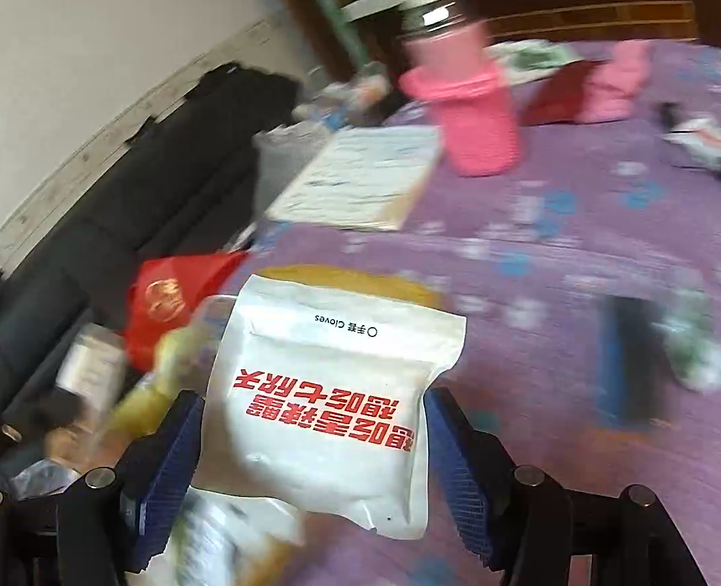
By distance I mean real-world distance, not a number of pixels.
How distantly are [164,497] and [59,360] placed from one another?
3.741 feet

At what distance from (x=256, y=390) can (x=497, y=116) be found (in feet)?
1.023

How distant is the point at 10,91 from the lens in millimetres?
820

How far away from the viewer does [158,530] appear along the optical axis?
0.069 metres

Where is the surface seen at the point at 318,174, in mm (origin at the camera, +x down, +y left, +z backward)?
(-145, 50, -489)

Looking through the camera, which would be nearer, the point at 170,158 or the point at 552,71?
the point at 552,71

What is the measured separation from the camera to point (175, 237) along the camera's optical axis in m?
1.088

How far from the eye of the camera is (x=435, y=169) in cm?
41.1

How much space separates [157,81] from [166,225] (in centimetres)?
58.7

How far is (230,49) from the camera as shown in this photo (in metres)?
1.353

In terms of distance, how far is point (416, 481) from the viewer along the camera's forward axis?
0.116 m

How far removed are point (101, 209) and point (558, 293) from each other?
1.149 m

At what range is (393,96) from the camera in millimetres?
1150

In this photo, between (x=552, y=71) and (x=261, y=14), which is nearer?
(x=552, y=71)

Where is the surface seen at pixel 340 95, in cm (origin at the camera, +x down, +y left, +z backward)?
(-59.4, 5.0, -114.4)

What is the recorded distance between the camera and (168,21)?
45.22 inches

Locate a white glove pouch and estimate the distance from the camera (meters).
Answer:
(334,406), 0.125 meters

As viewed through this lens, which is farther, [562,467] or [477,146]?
[477,146]
